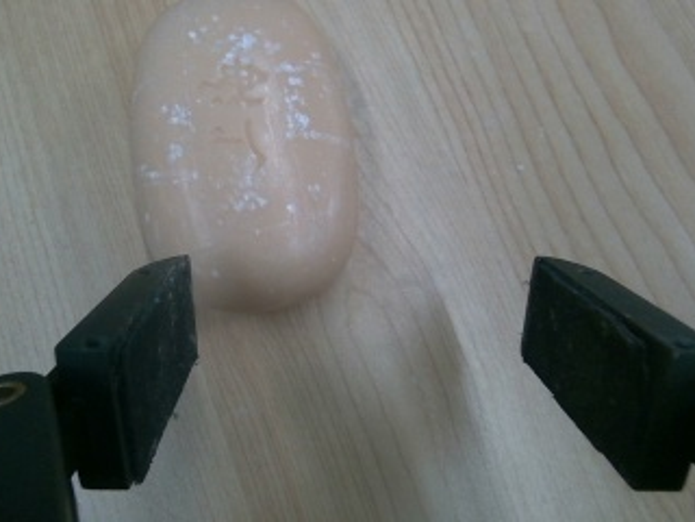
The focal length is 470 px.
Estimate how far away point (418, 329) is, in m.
0.131
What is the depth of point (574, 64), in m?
0.150
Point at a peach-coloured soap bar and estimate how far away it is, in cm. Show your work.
Location: (244, 159)
Endpoints: (133, 155), (352, 155)
Apparent span = 352 − 133 = 219 px
Real span ≈ 5.4 cm
Depth = focal length × real span ÷ apparent span = 470 × 5.4 ÷ 219 = 11.6 cm
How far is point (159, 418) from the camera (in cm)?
7.8
